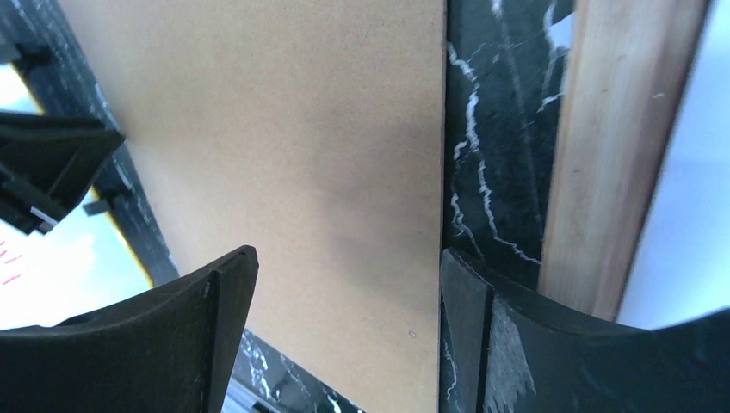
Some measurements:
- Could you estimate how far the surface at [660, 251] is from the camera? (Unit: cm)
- Approx. 9.8 cm.
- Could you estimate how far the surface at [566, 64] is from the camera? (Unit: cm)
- Approx. 9.6 cm.
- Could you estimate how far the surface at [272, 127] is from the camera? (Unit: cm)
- Approx. 18.3 cm.
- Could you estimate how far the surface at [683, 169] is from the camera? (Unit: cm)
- Approx. 8.5 cm.
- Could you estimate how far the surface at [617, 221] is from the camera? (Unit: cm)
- Approx. 9.5 cm.
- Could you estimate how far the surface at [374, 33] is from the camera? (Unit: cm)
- Approx. 12.4 cm.
